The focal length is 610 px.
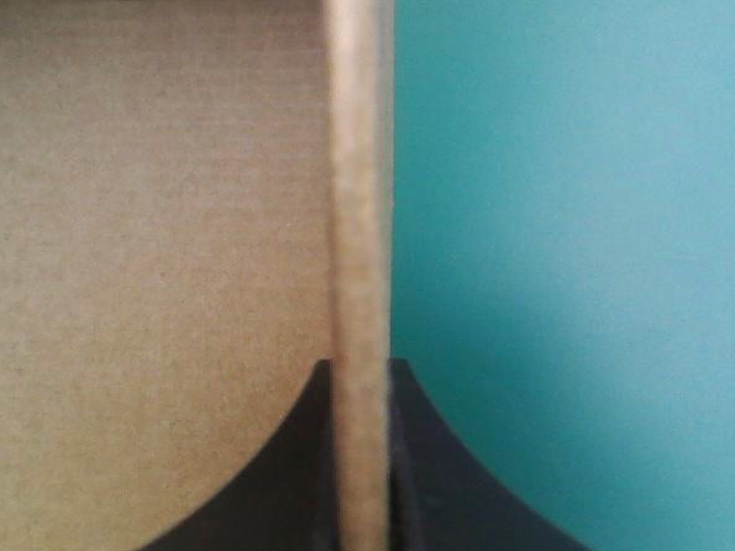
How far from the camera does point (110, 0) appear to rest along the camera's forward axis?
0.15m

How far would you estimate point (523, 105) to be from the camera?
0.33 metres

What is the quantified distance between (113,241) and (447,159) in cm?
22.4

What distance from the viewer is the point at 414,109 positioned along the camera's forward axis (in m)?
0.36

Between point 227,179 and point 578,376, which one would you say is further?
point 578,376

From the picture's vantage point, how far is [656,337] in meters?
0.28

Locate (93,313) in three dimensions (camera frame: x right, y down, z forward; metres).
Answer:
(-0.072, 0.010, 0.160)

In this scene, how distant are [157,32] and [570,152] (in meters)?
0.23

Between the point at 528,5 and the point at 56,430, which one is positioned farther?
the point at 528,5

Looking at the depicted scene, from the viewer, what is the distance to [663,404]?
0.27 meters

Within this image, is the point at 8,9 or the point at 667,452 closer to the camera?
the point at 8,9

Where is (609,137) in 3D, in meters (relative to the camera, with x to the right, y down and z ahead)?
(0.123, -0.070, 0.311)

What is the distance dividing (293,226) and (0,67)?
0.08 meters

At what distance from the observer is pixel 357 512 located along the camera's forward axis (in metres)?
0.07

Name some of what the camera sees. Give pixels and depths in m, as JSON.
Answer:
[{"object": "table", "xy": [581, 222], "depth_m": 0.306}]

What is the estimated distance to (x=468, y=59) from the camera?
35.5 cm

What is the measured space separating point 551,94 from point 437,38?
0.08 metres

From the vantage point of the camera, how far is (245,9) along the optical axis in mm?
148
